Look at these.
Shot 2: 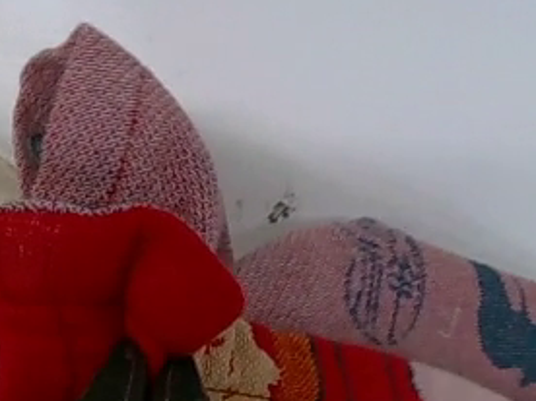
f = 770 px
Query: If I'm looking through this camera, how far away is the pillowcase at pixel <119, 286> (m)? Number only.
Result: 0.134
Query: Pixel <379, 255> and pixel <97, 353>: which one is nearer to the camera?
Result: pixel <97, 353>
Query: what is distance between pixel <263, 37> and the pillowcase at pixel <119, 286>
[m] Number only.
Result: 0.174
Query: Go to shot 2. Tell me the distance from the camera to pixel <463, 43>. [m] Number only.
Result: 0.312
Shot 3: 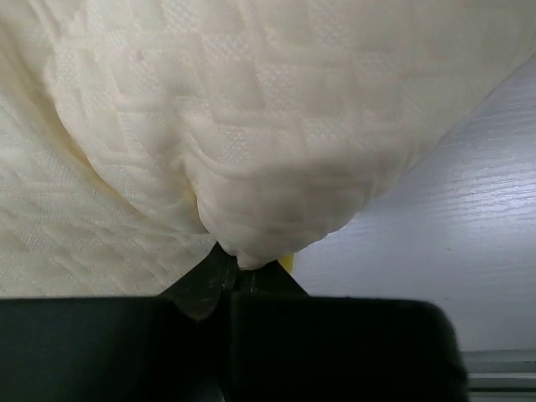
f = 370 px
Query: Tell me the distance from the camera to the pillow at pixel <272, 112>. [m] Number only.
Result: 0.096
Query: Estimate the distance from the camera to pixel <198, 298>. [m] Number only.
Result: 0.079
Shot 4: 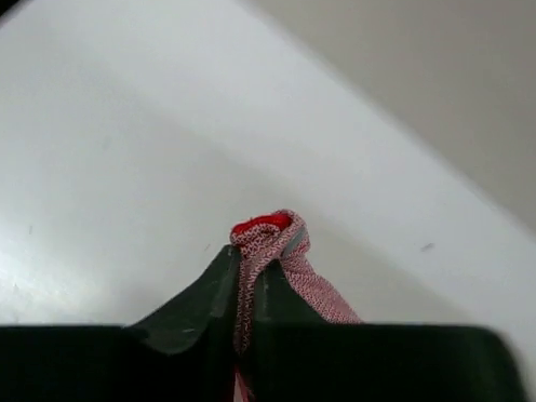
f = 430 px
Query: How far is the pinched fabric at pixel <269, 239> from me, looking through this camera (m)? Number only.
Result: 0.141
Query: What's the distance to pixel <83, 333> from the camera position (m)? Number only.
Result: 0.034
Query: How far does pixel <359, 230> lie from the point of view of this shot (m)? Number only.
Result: 0.518
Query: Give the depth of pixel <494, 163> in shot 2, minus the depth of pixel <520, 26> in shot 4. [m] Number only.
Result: -0.116
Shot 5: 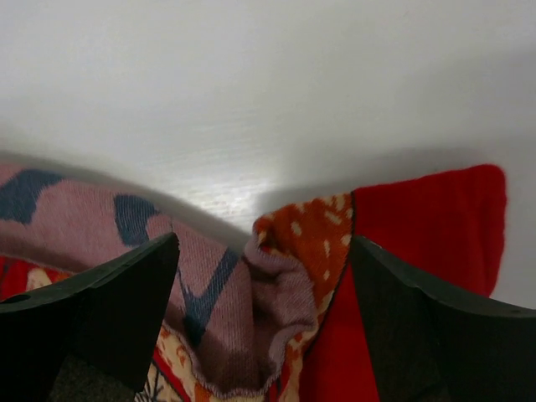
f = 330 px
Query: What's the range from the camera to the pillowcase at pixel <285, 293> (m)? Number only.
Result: 0.187
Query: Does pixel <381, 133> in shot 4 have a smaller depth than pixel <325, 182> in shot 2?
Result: no
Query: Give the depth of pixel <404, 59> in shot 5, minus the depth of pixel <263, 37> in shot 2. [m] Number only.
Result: -0.112
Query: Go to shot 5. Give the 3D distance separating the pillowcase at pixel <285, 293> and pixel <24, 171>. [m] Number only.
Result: 0.193
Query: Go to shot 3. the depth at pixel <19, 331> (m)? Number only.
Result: 0.031
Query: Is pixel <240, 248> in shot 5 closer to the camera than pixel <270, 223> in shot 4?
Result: no
